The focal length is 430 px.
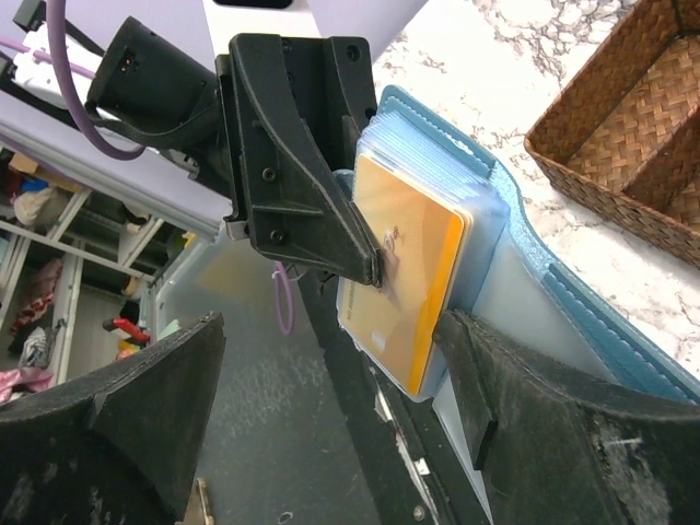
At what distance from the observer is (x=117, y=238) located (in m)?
2.754

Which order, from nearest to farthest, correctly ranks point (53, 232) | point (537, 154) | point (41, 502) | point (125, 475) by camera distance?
point (41, 502), point (125, 475), point (537, 154), point (53, 232)

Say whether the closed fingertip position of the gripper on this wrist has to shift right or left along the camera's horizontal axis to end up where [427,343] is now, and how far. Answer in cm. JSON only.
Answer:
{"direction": "right", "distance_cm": 3.1}

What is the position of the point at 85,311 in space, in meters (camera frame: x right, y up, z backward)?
(-1.690, -0.287, -2.681)

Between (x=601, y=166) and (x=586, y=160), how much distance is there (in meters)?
0.017

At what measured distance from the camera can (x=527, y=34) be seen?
0.548 metres

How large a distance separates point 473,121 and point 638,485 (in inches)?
21.95

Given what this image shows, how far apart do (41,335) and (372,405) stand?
229.5 centimetres

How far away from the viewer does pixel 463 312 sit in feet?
0.450

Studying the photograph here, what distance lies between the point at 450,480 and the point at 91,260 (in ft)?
9.355

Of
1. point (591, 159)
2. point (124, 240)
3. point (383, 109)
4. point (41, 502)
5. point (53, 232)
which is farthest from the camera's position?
point (124, 240)

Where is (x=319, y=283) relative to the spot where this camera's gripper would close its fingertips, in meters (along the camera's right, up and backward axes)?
(-0.044, -0.008, -0.492)

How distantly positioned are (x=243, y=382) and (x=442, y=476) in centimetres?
37.6

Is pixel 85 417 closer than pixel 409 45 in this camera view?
Yes

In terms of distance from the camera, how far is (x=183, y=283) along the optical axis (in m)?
0.968

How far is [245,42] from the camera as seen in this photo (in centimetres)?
18.2

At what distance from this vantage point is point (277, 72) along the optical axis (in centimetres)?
18.6

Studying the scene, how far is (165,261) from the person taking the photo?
2.906 meters

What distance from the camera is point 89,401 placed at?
7.7 cm

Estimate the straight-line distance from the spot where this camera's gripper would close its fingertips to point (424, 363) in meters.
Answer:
0.035

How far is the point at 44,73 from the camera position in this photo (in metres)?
0.374

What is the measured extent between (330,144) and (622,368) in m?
0.169

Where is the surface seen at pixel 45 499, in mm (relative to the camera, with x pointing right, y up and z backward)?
(-48, -36, -65)

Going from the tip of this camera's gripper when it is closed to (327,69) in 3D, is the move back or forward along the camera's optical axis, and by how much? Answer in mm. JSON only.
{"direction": "forward", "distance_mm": 62}

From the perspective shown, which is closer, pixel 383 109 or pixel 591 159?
pixel 383 109

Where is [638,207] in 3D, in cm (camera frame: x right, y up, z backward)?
(20.6, 4.2, -30.7)
